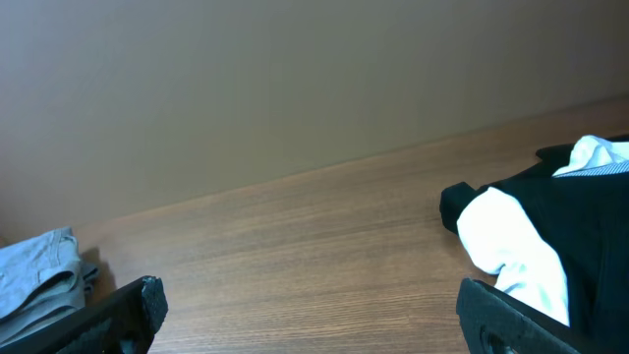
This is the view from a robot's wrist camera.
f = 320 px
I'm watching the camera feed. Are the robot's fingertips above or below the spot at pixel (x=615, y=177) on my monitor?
below
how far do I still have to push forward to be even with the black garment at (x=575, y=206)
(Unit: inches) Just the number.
7.9
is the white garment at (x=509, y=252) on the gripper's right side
yep
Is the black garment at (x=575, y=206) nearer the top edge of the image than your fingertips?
yep
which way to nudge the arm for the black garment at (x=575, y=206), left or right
right
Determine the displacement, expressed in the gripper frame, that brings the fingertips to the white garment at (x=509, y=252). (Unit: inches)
6.7 to the right, then 4.0 down, then 6.0 forward
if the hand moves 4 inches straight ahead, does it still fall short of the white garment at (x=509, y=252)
yep
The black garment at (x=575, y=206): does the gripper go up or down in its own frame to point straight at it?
down
